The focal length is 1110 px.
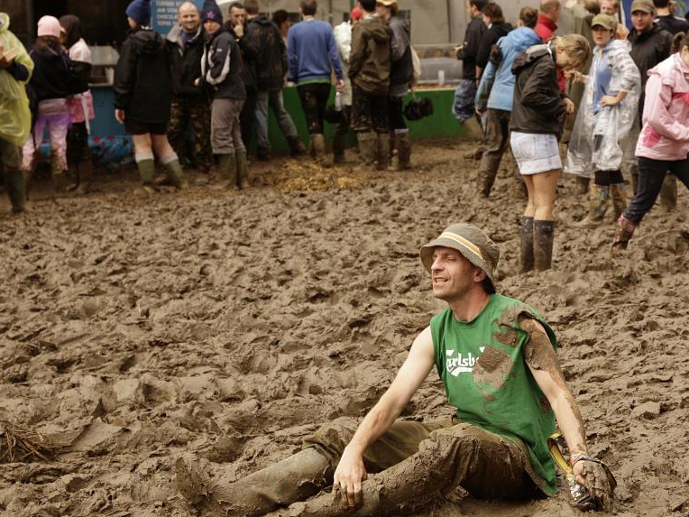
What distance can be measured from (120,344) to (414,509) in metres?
3.07

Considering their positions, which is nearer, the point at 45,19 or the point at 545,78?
the point at 545,78

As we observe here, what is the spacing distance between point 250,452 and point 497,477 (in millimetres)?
1357

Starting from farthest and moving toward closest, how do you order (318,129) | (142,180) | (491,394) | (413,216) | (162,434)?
(318,129) > (142,180) > (413,216) > (162,434) > (491,394)

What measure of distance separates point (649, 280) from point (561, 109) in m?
1.29

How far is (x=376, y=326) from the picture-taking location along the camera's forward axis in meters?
6.74

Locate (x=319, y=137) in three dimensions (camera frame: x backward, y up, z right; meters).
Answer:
(-14.14, 1.54, -0.32)

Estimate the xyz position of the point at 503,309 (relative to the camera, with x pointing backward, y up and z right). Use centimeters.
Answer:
(-393, -18, 56)

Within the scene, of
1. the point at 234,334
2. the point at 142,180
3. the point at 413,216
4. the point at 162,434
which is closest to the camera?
the point at 162,434

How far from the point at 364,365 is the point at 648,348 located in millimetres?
1532

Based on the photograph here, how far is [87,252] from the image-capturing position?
905cm

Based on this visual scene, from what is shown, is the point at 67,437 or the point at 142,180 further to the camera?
the point at 142,180

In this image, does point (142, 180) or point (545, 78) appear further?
point (142, 180)

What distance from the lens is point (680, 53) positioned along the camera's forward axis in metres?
7.65

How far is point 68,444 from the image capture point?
5034 mm

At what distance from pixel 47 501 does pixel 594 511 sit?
2.14 meters

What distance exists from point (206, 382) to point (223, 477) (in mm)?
1340

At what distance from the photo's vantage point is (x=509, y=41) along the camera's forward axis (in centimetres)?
991

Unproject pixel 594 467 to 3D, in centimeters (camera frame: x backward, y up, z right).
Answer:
(-367, -69, 83)

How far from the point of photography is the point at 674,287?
7220 millimetres

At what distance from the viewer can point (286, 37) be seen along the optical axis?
1468cm

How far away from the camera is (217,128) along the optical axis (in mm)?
12186

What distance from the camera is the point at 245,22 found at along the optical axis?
13.4 m
